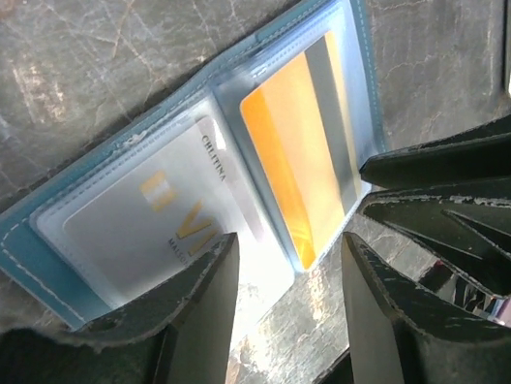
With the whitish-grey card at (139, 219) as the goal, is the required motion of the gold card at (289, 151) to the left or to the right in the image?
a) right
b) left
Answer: b
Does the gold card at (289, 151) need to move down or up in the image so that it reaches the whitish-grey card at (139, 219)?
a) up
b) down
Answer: b
